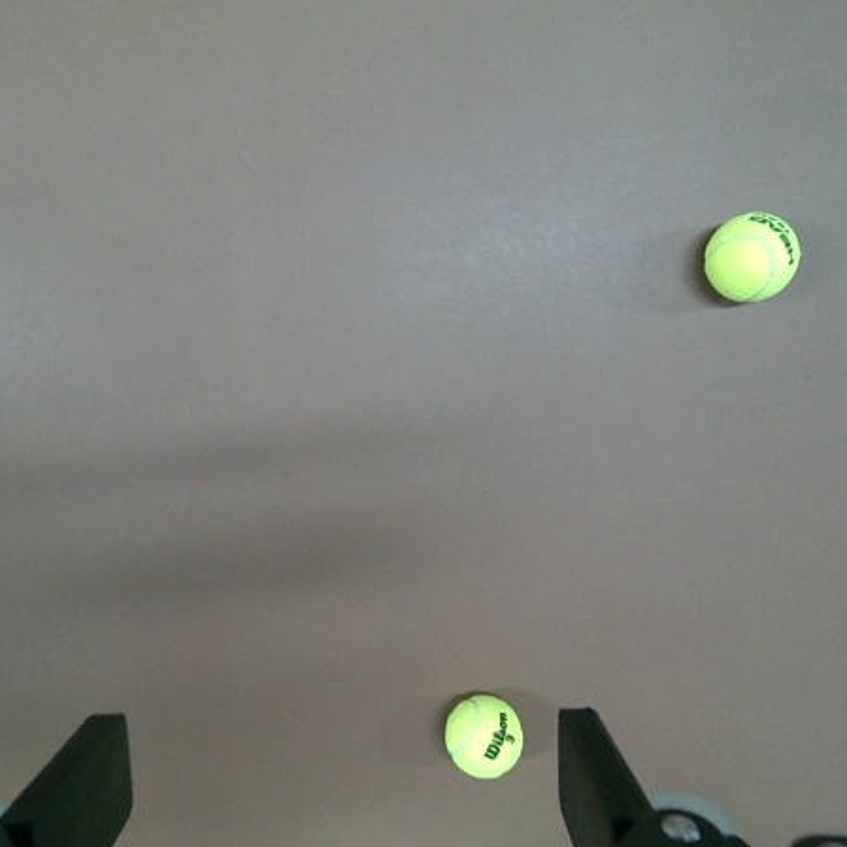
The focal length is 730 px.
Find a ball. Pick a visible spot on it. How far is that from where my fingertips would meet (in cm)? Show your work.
Where the fingertips would meet: pixel (344, 721), depth ≈ 16.4 cm
Ball: pixel (751, 259), depth ≈ 53.8 cm
Forward = object depth - fingertip depth = 53.8 - 16.4 = 37.4 cm
Right of the fingertips ≈ 27.7 cm
Down from the fingertips ≈ -20.6 cm
Distance = sqrt(forward^2 + right^2 + down^2) = sqrt(37.4^2 + 27.7^2 + (-20.6)^2) = 50.9 cm
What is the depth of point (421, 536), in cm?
64.6
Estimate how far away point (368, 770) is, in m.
0.691
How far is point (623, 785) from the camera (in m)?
0.117
